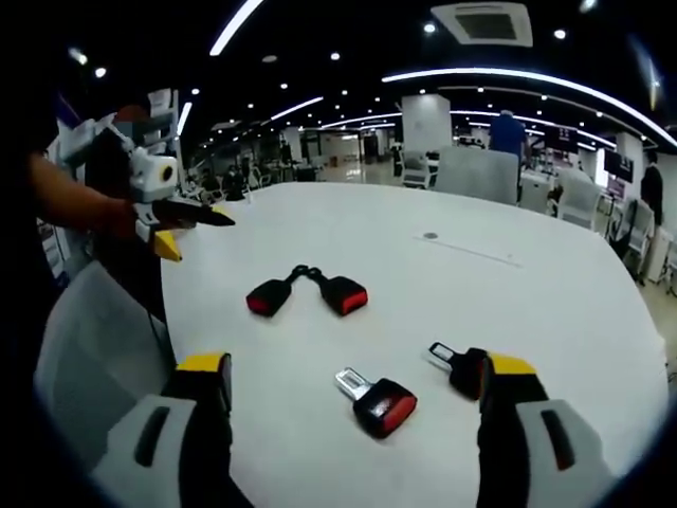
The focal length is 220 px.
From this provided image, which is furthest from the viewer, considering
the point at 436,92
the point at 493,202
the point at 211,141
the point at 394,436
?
the point at 211,141

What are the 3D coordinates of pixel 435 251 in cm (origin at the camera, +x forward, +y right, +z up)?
(48.8, 20.6, 1.9)

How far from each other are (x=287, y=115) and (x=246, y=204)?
576.8cm

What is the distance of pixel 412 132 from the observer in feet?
14.219

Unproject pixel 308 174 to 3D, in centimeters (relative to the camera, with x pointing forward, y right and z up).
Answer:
(512.2, -92.0, 208.1)

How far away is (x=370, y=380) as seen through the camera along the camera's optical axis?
0.734 ft

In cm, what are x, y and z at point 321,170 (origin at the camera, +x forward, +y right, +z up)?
(563.2, -67.0, 236.9)

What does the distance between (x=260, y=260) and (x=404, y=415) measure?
45.7 centimetres

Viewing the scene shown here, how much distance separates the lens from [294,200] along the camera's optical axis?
1094 millimetres

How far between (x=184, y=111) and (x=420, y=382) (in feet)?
16.530

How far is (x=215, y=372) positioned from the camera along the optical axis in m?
0.073

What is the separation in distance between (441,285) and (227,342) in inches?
14.36

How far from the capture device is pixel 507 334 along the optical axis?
245 mm

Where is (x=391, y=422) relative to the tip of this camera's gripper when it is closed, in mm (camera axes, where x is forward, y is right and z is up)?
(31, 37, -83)

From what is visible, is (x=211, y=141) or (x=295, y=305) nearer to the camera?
(x=295, y=305)

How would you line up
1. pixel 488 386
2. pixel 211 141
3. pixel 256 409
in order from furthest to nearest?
1. pixel 211 141
2. pixel 256 409
3. pixel 488 386

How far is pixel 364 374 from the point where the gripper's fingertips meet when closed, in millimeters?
130

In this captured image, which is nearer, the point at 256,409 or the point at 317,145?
the point at 256,409

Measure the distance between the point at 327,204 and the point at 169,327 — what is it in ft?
2.521

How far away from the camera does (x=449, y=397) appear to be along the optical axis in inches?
7.40

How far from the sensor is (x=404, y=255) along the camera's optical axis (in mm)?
481

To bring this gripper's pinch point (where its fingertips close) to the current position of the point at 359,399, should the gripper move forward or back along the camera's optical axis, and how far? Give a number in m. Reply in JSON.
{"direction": "forward", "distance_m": 0.056}

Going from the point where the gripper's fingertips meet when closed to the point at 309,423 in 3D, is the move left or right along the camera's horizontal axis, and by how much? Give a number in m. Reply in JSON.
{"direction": "left", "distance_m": 0.041}

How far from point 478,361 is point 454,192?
41.14 inches

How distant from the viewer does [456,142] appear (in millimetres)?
4632

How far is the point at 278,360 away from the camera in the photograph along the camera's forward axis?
255 mm

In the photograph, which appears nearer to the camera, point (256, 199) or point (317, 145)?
point (256, 199)
